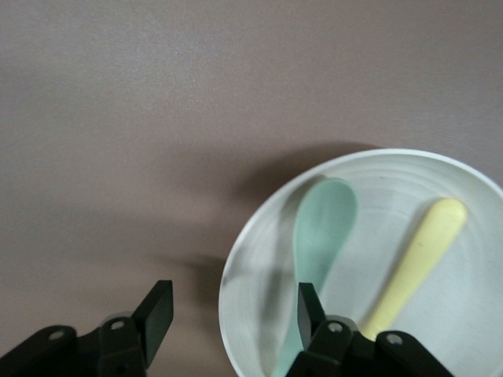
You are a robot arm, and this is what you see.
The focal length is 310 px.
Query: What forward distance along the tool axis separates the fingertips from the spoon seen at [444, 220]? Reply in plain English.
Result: Along where the gripper points, the separation between its tips and the spoon seen at [444, 220] is 3.2 cm.
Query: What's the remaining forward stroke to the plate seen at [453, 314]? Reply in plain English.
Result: To be level with the plate, the gripper must still advance 4.9 cm.
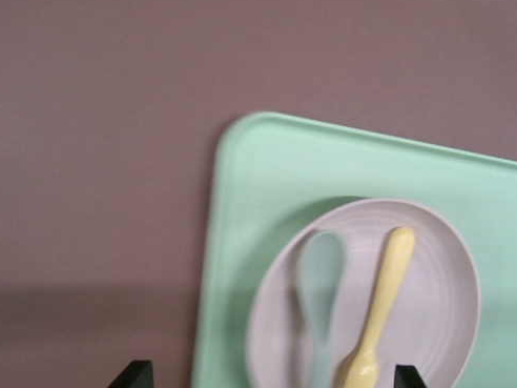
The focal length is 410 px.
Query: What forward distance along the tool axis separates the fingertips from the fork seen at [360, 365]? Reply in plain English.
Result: Along where the gripper points, the separation between its tips and the fork seen at [360, 365] is 14.5 cm.
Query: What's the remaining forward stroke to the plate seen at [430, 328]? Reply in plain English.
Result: To be level with the plate seen at [430, 328], the gripper must still advance 17.5 cm.
